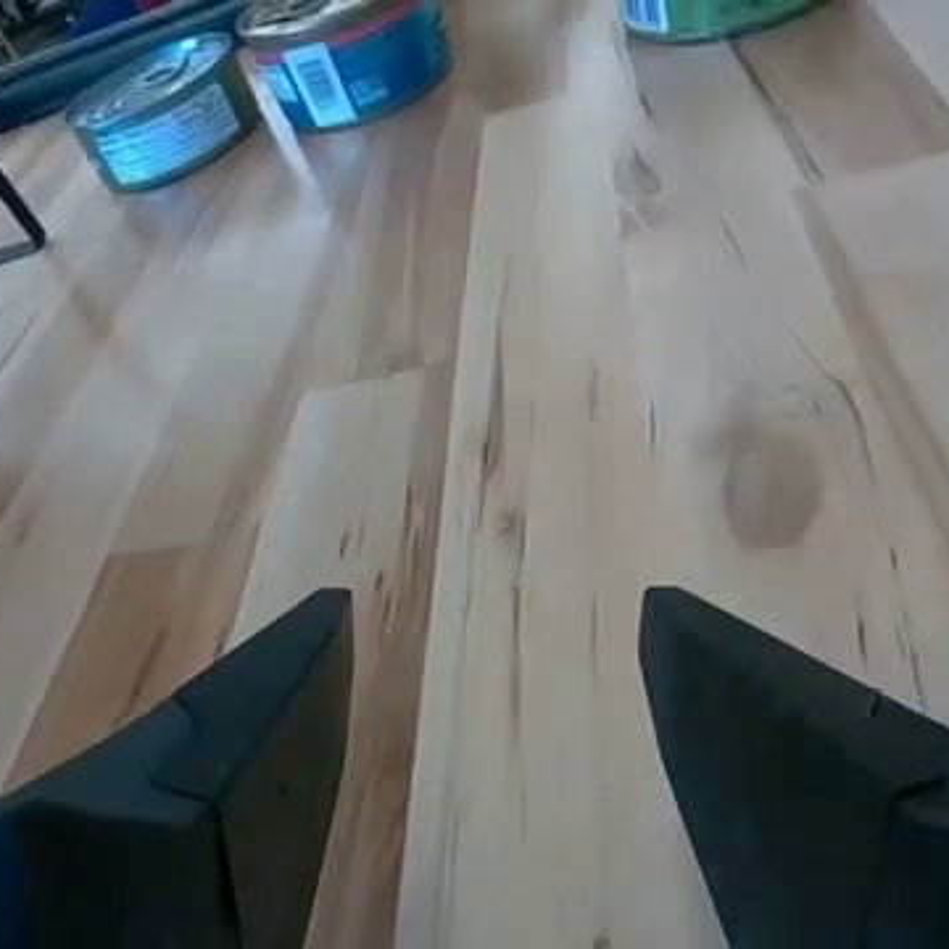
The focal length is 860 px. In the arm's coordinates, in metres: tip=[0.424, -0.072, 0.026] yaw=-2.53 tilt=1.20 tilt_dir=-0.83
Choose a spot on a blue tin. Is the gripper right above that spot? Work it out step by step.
Blue tin: at (351, 54)
Spot straight below the gripper: (573, 772)
Gap right in the picture: about -0.043 m
Gap up in the picture: about 0.289 m
Picture right, in the arm's axes = (cos(yaw), sin(yaw)) = (cos(-2.53), sin(-2.53)) = (-0.819, -0.574)
Picture up, in the arm's axes = (-sin(yaw), cos(yaw)) = (0.574, -0.819)
Move = gap right * picture right + gap up * picture up = -0.043 * (-0.819, -0.574) + 0.289 * (0.574, -0.819) = (0.201, -0.212) m
New position = tip + move = (0.424, -0.072) + (0.201, -0.212) = (0.625, -0.284) m
Distance to move = sqrt(0.201^2 + (-0.212)^2) = 0.292 m
Lined up (within 0.02 m)? 0.292 >= 0.02, so no
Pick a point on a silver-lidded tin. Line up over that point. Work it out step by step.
Silver-lidded tin: at (164, 117)
Spot straight below the gripper: (573, 772)
Gap right in the picture: about -0.131 m
Gap up in the picture: about 0.306 m
Picture right, in the arm's axes = (cos(yaw), sin(yaw)) = (cos(-2.53), sin(-2.53)) = (-0.819, -0.574)
Picture up, in the arm's axes = (-sin(yaw), cos(yaw)) = (0.574, -0.819)
Move = gap right * picture right + gap up * picture up = -0.131 * (-0.819, -0.574) + 0.306 * (0.574, -0.819) = (0.283, -0.175) m
New position = tip + move = (0.424, -0.072) + (0.283, -0.175) = (0.707, -0.247) m
Distance to move = sqrt(0.283^2 + (-0.175)^2) = 0.333 m
Lined up already (within 0.02 m)? 0.333 >= 0.02, so no
